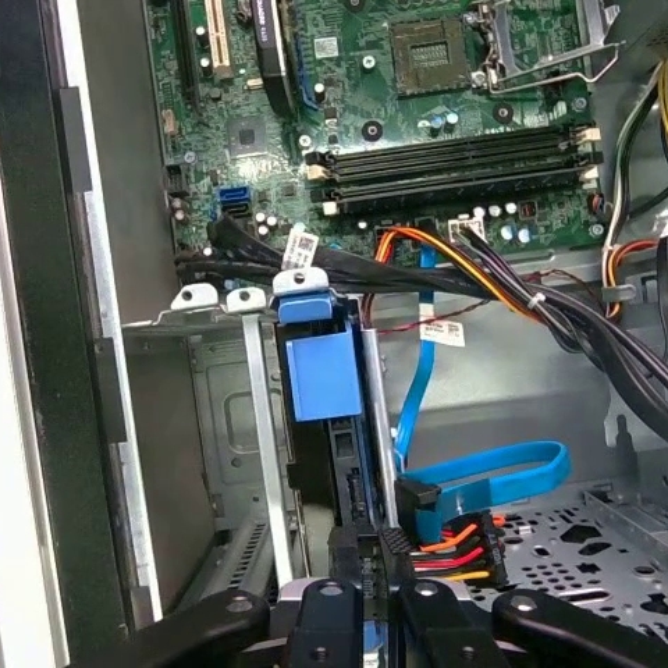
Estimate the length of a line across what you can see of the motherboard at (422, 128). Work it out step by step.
True size ~ 24.3 cm
Edges: (160, 128), (596, 128)
Size in pixels = 596 - 160 = 436 px
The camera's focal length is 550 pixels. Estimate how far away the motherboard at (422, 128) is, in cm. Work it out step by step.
Distance = focal length * true size / size in pixels = 550 * 24.3 / 436 = 30.7 cm
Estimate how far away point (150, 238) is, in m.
0.271
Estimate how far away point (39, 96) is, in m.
0.159
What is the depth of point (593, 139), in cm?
29.6
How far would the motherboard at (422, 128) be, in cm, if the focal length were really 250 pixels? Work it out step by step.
Distance = focal length * true size / size in pixels = 250 * 24.3 / 436 = 13.9 cm
